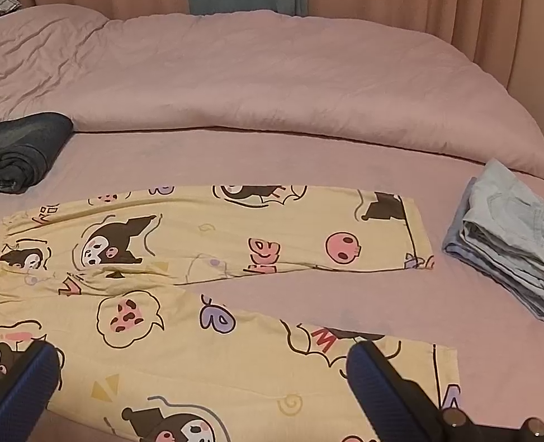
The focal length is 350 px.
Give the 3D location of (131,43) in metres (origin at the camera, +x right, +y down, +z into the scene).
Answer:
(-0.449, -0.619, 0.985)

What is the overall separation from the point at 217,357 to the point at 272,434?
106mm

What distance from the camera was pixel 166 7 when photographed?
122.9cm

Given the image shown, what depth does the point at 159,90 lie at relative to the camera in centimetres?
68.8

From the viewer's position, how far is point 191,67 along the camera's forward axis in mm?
799

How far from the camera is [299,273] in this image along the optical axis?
0.44m

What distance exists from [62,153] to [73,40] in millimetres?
623

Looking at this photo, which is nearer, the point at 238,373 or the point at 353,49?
the point at 238,373

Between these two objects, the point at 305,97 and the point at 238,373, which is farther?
the point at 305,97

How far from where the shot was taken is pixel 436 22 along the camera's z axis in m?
1.14

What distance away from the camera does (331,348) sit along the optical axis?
364 millimetres

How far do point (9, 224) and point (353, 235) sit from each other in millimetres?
602

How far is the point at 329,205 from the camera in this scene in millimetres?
545

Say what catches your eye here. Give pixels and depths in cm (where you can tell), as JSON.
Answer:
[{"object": "folded dark denim garment", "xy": [21, 152], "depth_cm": 53.8}, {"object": "folded light-blue garment", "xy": [519, 239]}]

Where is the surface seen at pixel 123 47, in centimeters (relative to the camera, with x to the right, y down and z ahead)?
(-46.9, -59.7, 96.6)

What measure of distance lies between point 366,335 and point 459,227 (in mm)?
242

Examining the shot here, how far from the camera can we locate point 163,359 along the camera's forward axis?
34.2cm

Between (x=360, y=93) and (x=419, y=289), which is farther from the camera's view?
(x=360, y=93)
